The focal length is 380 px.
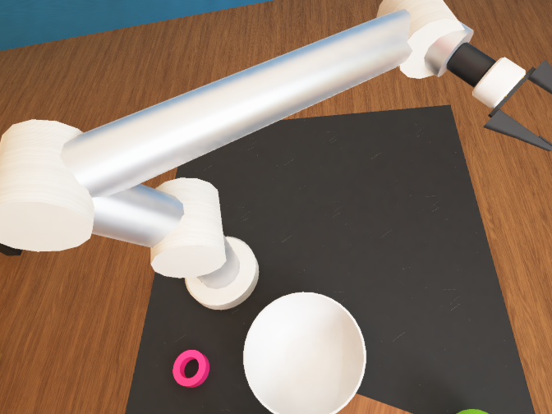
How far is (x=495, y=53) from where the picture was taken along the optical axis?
186.2cm

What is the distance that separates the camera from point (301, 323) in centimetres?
62.5

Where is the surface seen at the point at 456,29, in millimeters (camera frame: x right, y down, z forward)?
(256, -252, 536)

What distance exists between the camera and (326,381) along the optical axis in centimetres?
57.9

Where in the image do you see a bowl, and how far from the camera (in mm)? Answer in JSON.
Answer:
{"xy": [304, 355], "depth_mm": 606}

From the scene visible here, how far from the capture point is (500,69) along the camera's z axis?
0.52 meters

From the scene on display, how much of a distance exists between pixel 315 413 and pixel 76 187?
0.42m

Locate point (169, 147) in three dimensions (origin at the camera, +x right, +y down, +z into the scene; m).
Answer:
(-0.121, -0.068, 0.437)

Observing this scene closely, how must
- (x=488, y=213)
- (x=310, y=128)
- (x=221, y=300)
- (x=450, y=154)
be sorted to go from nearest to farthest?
(x=221, y=300) → (x=450, y=154) → (x=310, y=128) → (x=488, y=213)

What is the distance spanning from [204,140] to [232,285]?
0.29 metres

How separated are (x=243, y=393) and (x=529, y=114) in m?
1.71

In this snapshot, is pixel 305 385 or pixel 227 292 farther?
pixel 227 292

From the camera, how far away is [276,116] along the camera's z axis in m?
0.49

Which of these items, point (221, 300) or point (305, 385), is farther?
point (221, 300)

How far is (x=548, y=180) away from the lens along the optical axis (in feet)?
4.82

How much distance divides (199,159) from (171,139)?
0.43 m

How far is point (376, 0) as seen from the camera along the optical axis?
2244mm

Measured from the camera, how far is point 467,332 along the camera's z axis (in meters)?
0.59
